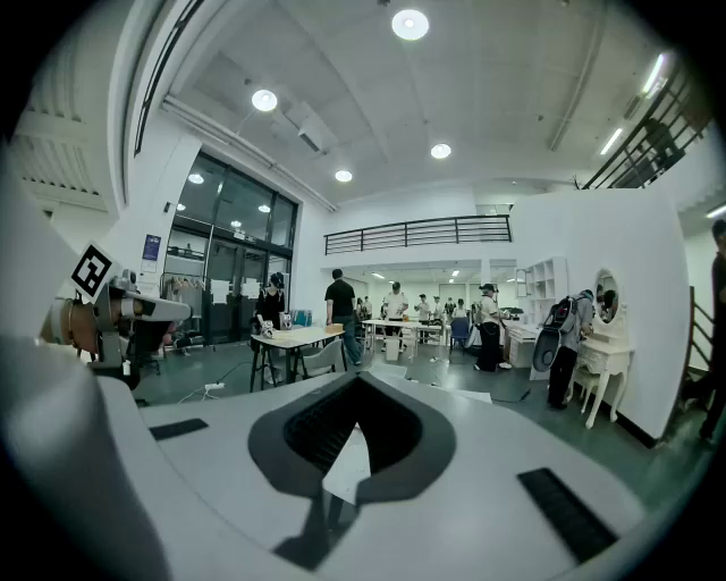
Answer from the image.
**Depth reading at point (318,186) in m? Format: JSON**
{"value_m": 5.74}

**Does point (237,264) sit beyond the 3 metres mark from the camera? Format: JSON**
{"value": true}

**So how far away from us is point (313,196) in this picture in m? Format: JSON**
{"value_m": 5.76}

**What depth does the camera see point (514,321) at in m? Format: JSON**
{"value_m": 3.02}

